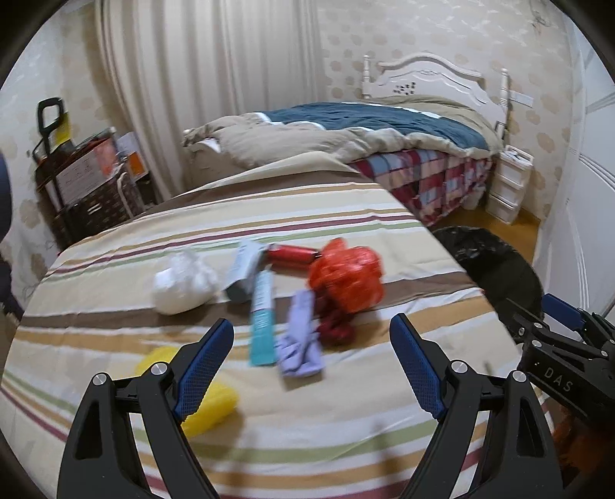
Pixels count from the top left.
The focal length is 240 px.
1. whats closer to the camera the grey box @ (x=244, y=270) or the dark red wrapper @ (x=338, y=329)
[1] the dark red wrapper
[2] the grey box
1
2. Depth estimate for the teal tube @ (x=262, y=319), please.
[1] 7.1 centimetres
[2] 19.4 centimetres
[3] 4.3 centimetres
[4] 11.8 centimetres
2
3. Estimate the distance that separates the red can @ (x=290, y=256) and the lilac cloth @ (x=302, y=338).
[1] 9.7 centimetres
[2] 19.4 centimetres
1
